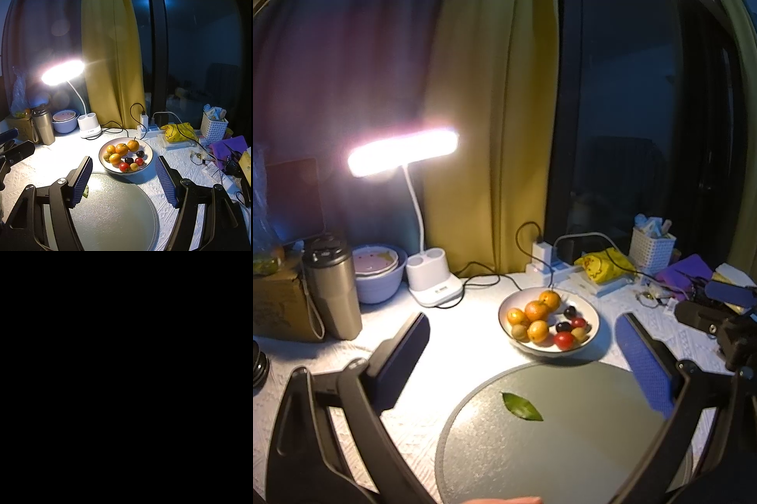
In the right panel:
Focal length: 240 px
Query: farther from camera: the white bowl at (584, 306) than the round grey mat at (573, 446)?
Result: yes
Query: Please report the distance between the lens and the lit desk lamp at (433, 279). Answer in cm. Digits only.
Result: 48.1
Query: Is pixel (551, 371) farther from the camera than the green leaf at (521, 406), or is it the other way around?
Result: pixel (551, 371)
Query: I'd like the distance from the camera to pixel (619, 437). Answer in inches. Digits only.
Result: 7.8
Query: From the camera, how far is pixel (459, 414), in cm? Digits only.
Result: 24.2
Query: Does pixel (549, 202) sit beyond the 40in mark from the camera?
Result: no
